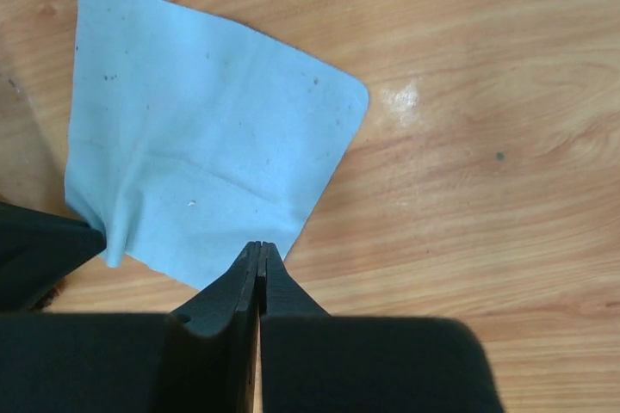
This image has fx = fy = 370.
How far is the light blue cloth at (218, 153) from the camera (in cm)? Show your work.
True span ≈ 13.3 cm
Edges: (71, 116), (327, 182)
Span in pixels = sqrt((327 - 71)^2 + (182 - 116)^2) = 264 px
Depth = focal length * true span / span in pixels = 370 * 13.3 / 264 = 18.6 cm
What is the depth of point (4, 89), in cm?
18.9
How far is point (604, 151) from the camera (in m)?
0.15
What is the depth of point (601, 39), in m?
0.14
